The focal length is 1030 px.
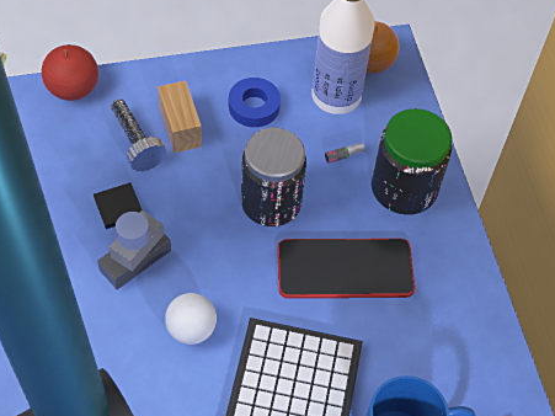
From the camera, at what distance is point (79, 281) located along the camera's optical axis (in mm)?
1194

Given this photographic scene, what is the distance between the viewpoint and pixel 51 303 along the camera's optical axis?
0.707 metres

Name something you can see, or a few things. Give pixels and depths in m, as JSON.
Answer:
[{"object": "battery", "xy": [345, 153], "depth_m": 1.291}, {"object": "ball", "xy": [191, 319], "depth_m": 1.115}]

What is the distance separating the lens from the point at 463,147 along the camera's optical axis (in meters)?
2.103

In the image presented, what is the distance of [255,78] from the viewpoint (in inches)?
52.77

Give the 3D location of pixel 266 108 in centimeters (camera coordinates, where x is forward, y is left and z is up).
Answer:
(131.5, 1.4, 12.7)

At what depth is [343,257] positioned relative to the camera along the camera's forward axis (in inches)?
47.89

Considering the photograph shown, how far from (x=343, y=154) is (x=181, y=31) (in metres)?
1.036

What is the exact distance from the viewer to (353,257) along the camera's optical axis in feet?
3.993

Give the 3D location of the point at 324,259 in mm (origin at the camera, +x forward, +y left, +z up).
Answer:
(1214, -55, -60)

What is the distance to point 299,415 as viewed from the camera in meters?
1.105

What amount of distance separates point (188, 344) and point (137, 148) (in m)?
0.256

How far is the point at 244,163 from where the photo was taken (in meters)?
1.178
